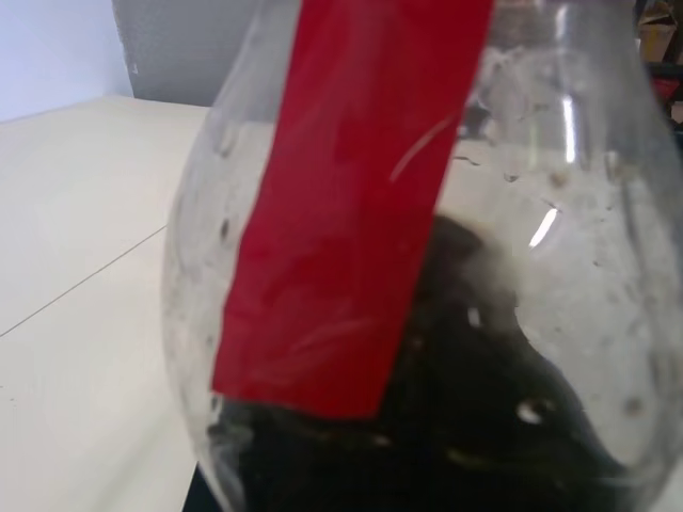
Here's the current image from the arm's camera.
The depth at pixel <477, 338> is 9.0 centimeters.
The distance separating pixel <424, 486> and the dark drink at <480, 437> is roughly 1.4 centimeters.
The dark drink at <480, 437> sits 7.6 centimeters from the camera.
The camera sees pixel <140, 334> at a depth of 25.0 centimeters.
